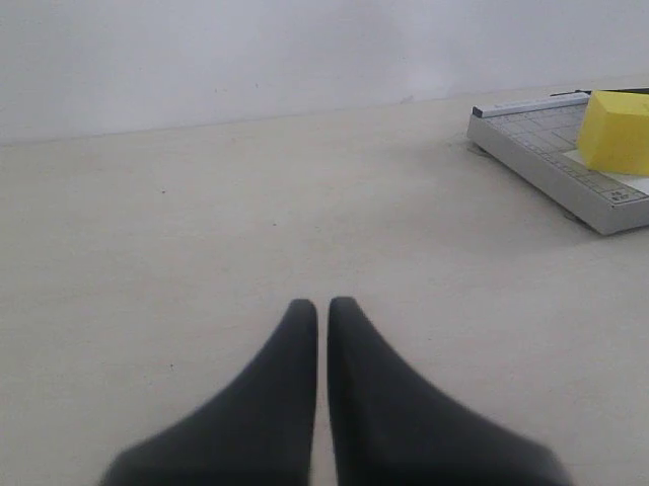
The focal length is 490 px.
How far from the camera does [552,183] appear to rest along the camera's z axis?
489 millimetres

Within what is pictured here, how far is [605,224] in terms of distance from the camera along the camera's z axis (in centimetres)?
44.0

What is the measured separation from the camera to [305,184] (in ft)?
1.726

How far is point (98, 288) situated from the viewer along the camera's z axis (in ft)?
1.278

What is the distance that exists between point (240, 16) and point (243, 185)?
22.3 centimetres

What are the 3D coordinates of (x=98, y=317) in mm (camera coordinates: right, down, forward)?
(-161, 71, 363)

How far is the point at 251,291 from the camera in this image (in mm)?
388

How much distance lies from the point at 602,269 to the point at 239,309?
30.3 cm

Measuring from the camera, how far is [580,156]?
50.3 centimetres

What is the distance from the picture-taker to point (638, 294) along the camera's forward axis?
392 mm

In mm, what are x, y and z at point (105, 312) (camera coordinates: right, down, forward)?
(-158, 68, 367)

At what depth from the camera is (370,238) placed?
44.7cm

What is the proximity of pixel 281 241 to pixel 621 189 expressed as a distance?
313mm

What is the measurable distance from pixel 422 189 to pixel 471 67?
310mm

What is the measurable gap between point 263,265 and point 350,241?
0.084 meters

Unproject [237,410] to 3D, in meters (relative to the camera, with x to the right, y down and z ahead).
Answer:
(-0.012, 0.029, 0.076)

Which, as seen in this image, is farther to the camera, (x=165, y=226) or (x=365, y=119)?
(x=365, y=119)

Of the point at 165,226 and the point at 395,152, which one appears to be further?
the point at 395,152

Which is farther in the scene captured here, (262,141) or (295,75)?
(295,75)

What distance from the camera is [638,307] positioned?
0.380 meters

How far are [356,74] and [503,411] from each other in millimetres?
501

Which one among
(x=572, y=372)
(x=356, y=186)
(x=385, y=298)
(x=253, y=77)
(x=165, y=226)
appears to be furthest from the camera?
(x=253, y=77)

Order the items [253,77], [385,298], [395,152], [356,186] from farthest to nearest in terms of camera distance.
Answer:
[253,77] > [395,152] > [356,186] > [385,298]
